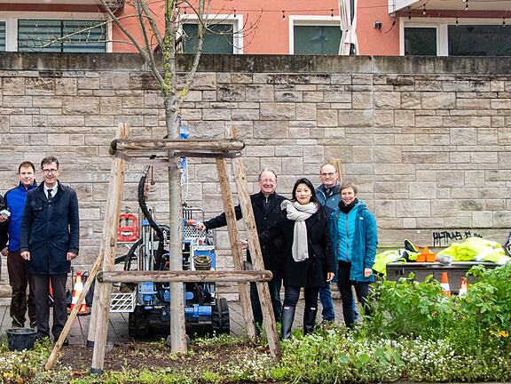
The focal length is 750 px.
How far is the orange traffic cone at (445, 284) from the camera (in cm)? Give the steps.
Opposite edges: (443, 271), (447, 297)
True size ≈ 33.9 cm
Size in pixels = √((447 − 443)² + (297 − 271)²) = 26 px
Distance = focal length × true size / size in pixels = 750 × 33.9 / 26 = 977.9 cm
